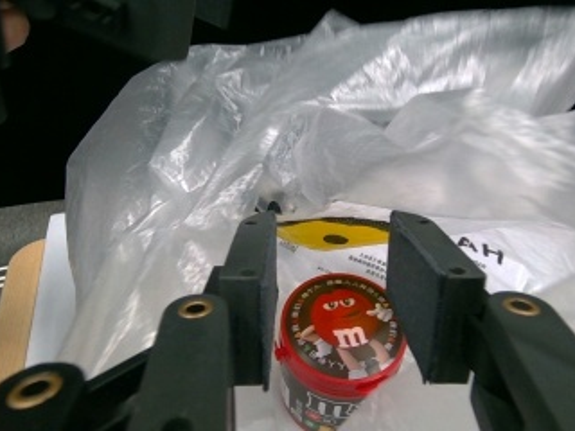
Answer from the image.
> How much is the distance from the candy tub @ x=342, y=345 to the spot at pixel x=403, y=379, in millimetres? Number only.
87
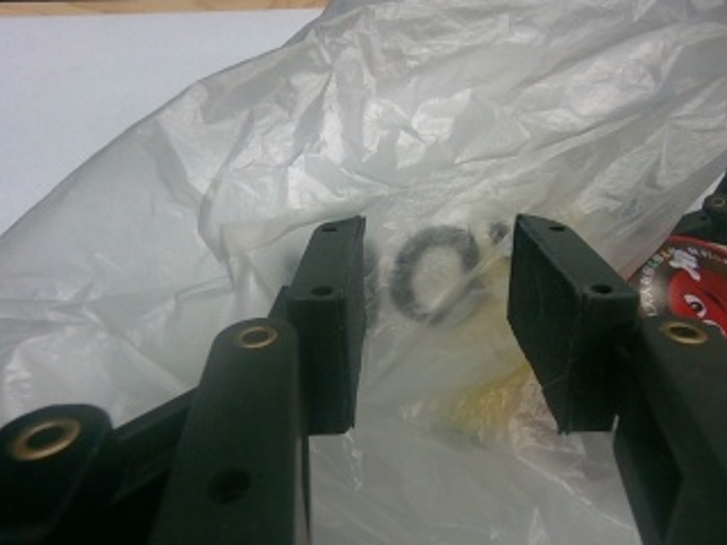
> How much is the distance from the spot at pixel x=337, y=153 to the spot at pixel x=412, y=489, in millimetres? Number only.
113
